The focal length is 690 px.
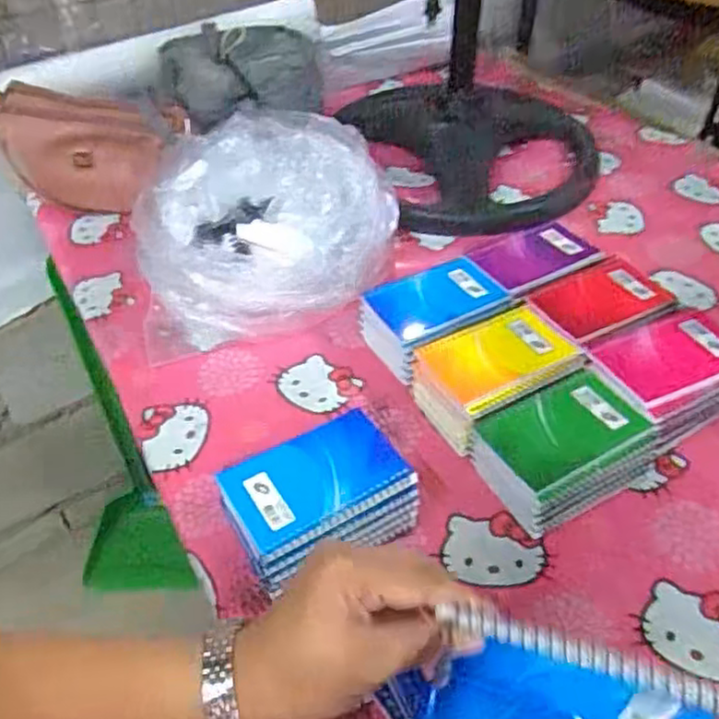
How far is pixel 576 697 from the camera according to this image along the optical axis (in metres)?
0.350

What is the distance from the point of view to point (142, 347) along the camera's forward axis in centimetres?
72.4

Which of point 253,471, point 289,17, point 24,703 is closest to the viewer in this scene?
point 24,703

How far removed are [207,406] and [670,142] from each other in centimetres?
79.2

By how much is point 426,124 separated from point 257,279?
0.469m

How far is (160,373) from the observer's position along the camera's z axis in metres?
0.691

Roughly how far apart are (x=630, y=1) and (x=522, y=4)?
196mm

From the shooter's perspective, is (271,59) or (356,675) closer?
(356,675)

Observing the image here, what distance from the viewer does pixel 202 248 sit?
0.712m

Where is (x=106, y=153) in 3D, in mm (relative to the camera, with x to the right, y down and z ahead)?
(-302, -246, 819)

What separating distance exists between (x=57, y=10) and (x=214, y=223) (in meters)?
0.488

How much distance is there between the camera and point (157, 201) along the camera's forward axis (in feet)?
2.323

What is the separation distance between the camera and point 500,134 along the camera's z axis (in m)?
1.009

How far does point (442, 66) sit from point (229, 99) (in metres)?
0.486

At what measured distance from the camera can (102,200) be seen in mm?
876

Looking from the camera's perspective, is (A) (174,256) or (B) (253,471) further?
(A) (174,256)

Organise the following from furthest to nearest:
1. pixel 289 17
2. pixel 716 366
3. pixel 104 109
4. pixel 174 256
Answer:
1. pixel 289 17
2. pixel 104 109
3. pixel 174 256
4. pixel 716 366

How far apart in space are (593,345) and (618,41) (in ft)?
2.511

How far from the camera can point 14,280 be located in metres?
1.009

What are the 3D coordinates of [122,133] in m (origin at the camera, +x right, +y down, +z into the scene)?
(-0.279, -0.266, 0.806)

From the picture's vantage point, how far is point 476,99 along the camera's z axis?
99.2 centimetres

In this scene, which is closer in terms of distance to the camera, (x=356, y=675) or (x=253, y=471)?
(x=356, y=675)

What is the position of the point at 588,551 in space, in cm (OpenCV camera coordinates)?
(18.2, 15.3, 54.6)
